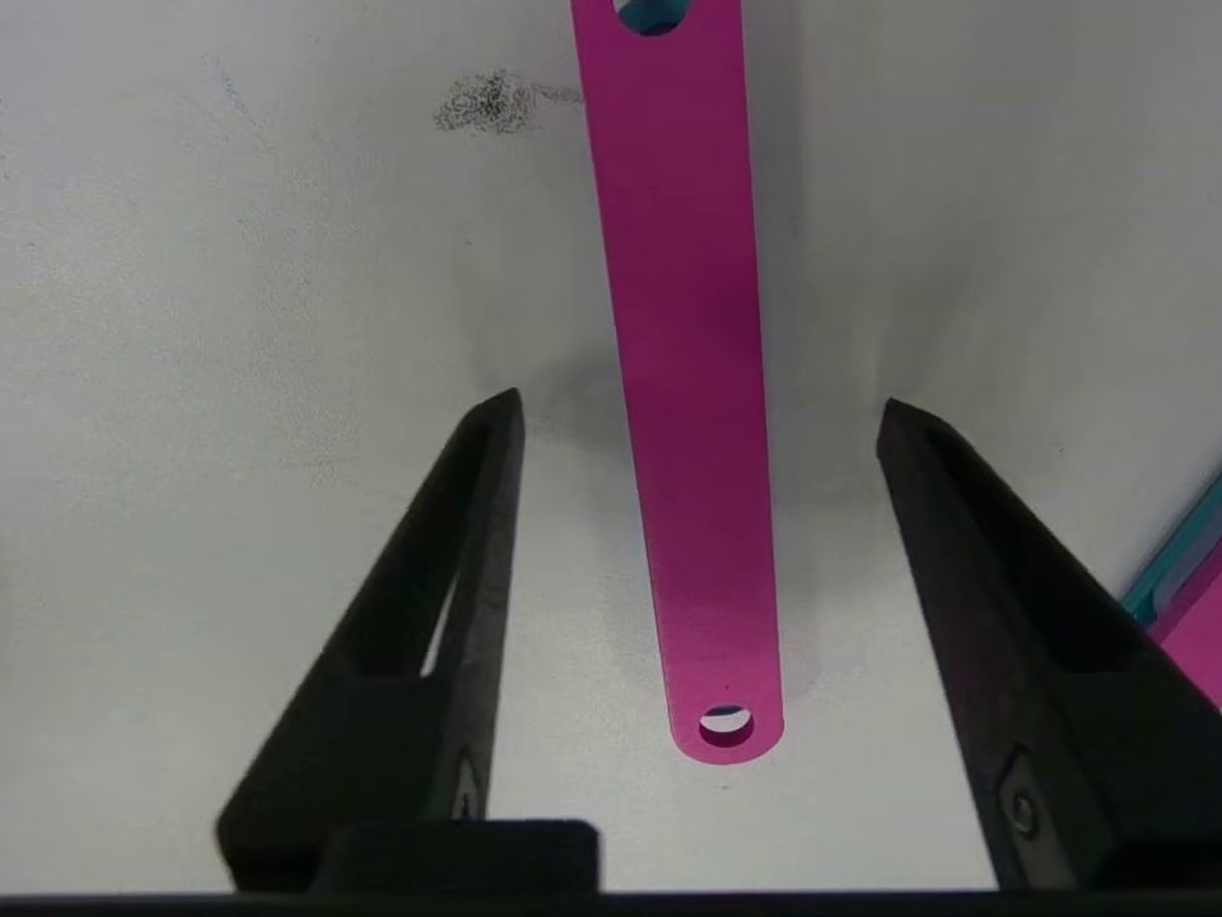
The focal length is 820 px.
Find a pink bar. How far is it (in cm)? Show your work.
Pixel: (684, 319)
Opposite edges: (623, 384), (764, 375)
Apparent size = sqrt((764 - 623)**2 + (384 - 375)**2) = 141 px
Actual size ~ 2.0 cm
Distance = focal length * actual size / apparent size = 820 * 2.0 / 141 = 11.6 cm
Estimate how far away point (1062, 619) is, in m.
0.083
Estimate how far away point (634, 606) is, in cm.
14.4
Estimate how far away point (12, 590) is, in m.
0.140
